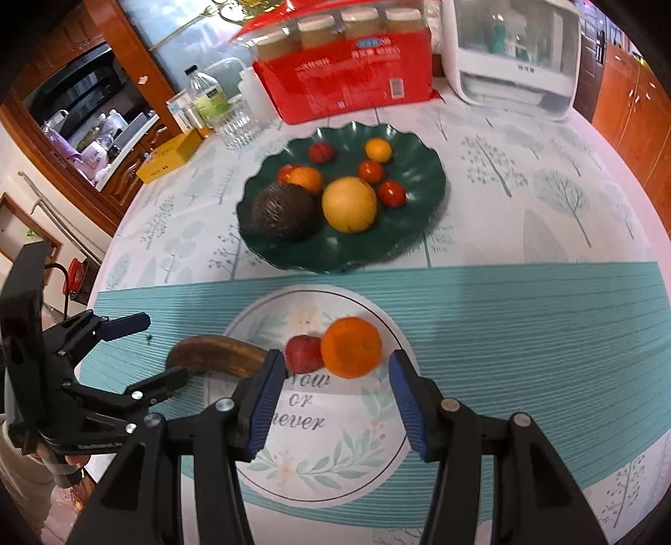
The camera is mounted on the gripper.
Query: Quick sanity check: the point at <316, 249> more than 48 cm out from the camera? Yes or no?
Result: No.
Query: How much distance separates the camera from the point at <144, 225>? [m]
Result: Approx. 0.403 m.
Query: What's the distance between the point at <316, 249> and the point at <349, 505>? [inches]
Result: Approx. 9.3 in.
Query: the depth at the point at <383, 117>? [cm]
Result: Approx. 35.0 cm.
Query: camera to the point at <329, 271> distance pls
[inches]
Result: Approx. 8.5 in.
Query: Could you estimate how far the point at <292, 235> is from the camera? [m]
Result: Approx. 0.238 m.
